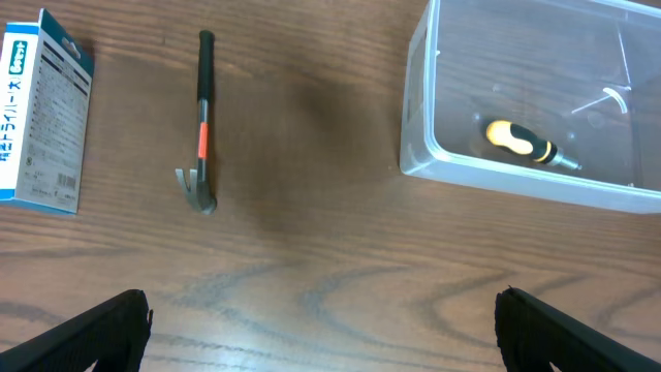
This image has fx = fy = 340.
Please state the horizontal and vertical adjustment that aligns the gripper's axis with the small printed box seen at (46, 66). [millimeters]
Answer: 218 mm to the left; 43 mm up
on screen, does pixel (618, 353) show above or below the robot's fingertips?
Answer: below
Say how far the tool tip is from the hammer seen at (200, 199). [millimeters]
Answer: 236 mm
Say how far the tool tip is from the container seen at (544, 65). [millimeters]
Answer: 442 mm
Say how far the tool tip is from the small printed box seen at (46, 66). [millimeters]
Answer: 297 mm
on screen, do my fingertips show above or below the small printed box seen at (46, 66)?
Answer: below
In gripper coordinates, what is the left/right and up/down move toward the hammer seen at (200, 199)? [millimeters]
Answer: 118 mm to the left; 70 mm down
